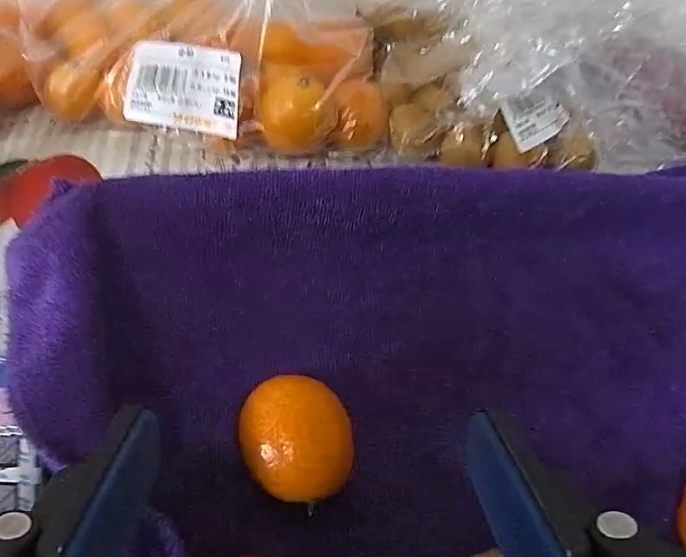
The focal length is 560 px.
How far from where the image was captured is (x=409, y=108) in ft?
0.775

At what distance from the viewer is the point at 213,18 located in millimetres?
212

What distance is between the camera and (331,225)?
19.0 centimetres

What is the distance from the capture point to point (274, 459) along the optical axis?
0.462ft

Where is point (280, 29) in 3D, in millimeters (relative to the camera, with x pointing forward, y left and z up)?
(216, 26, 105)

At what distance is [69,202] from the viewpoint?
0.164 meters

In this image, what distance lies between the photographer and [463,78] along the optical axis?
215 mm

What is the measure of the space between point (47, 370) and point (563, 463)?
16.2cm

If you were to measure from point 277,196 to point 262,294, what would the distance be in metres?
0.033

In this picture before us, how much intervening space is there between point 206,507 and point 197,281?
7.2 cm

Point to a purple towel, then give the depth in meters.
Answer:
(415, 265), 0.203 meters

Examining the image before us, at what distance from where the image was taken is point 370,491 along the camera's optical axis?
15.9cm

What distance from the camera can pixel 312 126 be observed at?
8.79 inches

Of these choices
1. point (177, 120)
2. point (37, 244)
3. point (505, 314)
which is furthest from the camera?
point (177, 120)

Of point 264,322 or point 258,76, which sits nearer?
point 264,322

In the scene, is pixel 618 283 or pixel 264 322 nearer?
pixel 264 322

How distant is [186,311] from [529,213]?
134mm

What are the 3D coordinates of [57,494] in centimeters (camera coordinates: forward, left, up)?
(7.6, 4.6, -3.5)
